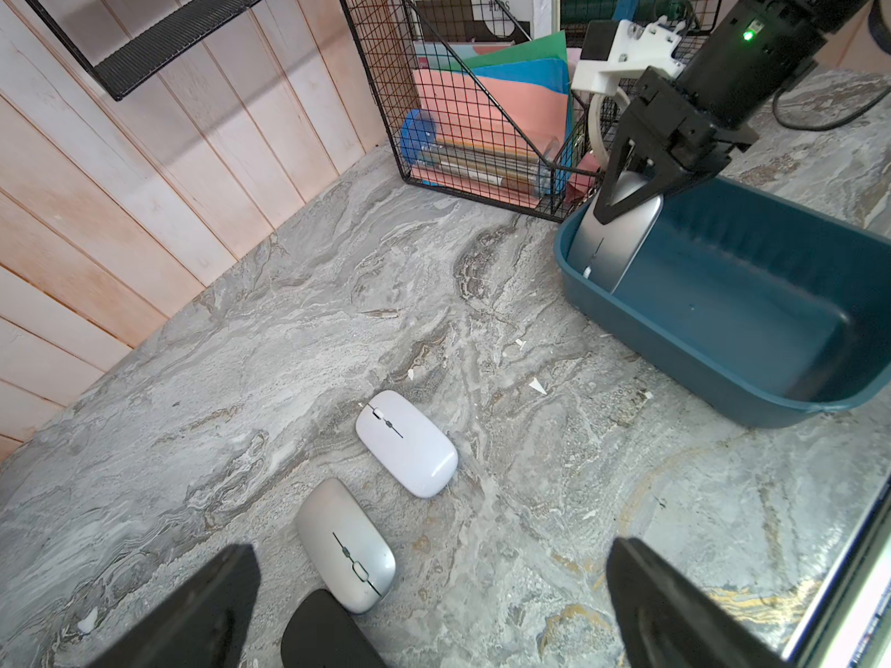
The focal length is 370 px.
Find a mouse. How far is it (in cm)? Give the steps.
Location: (399, 435)
Endpoints: (367, 404), (447, 483)
Span in pixels = √((447 - 367)² + (483 - 404)²) = 112 px
True span ≈ 10.6 cm
Depth = focal length × true span / span in pixels = 370 × 10.6 / 112 = 35.0 cm
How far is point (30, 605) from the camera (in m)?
0.384
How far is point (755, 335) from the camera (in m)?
0.325
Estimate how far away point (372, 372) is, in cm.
41.4
